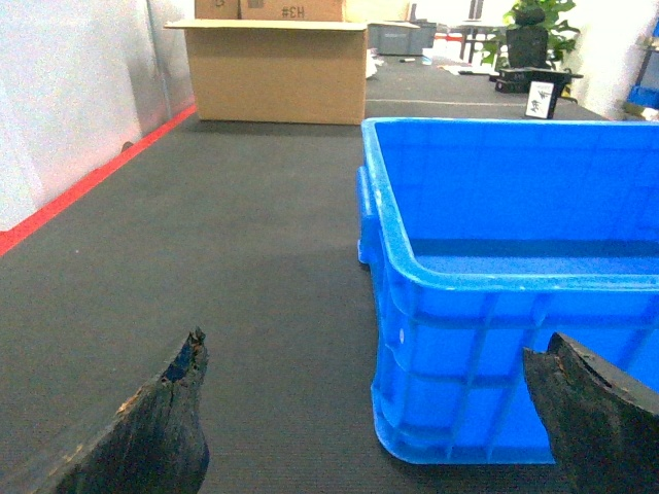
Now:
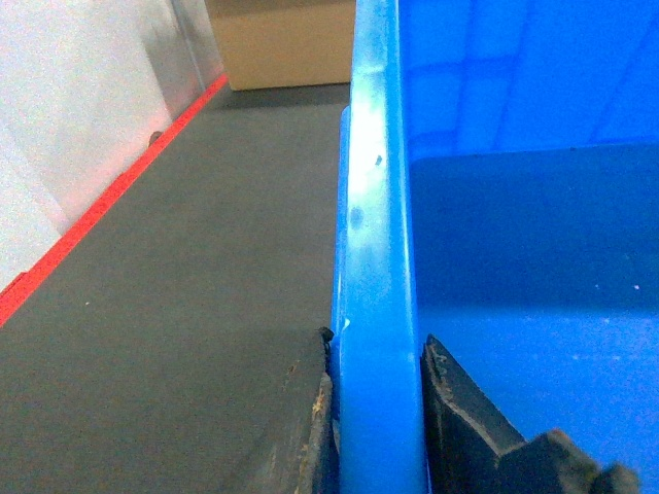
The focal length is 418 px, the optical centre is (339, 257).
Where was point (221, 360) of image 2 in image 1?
[210, 286]
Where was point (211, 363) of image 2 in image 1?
[201, 287]
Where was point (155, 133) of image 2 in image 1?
[127, 143]
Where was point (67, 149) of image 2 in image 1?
[54, 136]
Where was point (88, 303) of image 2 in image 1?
[77, 251]
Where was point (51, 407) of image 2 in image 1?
[54, 314]
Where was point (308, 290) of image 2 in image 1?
[280, 247]
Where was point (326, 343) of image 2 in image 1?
on the gripper
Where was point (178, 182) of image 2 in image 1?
[155, 177]
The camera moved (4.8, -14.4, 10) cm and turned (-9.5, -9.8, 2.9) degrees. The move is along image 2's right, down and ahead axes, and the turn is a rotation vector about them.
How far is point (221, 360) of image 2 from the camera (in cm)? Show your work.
In image 1: (210, 286)
Lens distortion: small
Corrected for the turn = (210, 286) rotated by (9.5, 9.8, -2.9) degrees = (285, 221)
Shift in y = 221 - 360 = -139 px
Pixels from centre = 221 - 257 = -36 px
Depth = (focal length * move down - pixels from centre * move ahead) / shift = (418 * (-14.4) - (-36) * 10) / (-139) = (-6019.2 - (-360)) / (-139) = -5659.2 / (-139) = 40.7 cm
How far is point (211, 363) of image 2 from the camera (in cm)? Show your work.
In image 1: (201, 287)
Lens distortion: small
Corrected for the turn = (201, 287) rotated by (9.5, 9.8, -2.9) degrees = (277, 222)
Shift in y = 222 - 363 = -141 px
Pixels from centre = 222 - 257 = -35 px
Depth = (focal length * move down - pixels from centre * move ahead) / shift = (418 * (-14.4) - (-35) * 10) / (-141) = (-6019.2 - (-350)) / (-141) = -5669.2 / (-141) = 40.2 cm
